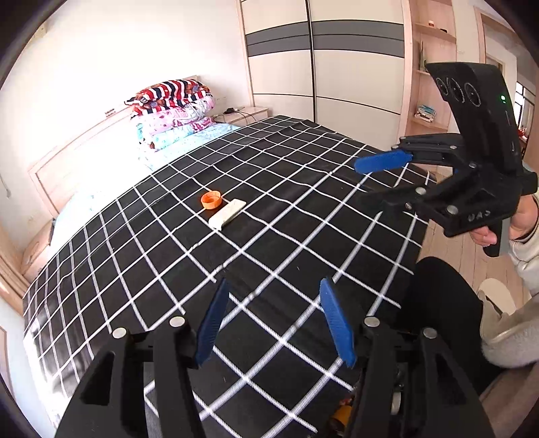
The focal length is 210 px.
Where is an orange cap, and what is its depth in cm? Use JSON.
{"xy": [211, 199], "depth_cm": 29.7}
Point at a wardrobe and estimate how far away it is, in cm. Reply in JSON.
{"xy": [323, 67], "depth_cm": 135.3}
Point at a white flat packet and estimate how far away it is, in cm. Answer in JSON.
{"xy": [227, 213], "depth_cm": 27.5}
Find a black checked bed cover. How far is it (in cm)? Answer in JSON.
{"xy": [269, 236], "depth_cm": 24.9}
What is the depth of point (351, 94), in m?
1.382
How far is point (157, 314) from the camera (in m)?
0.183
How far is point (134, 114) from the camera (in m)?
1.041
